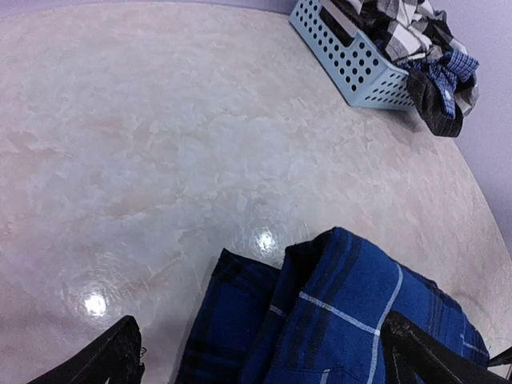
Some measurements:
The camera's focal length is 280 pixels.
**Question:** I wonder which is closer to the gripper fingertips, the perforated grey basket @ (x=369, y=82) or the blue cloth @ (x=456, y=67).
**Answer:** the perforated grey basket

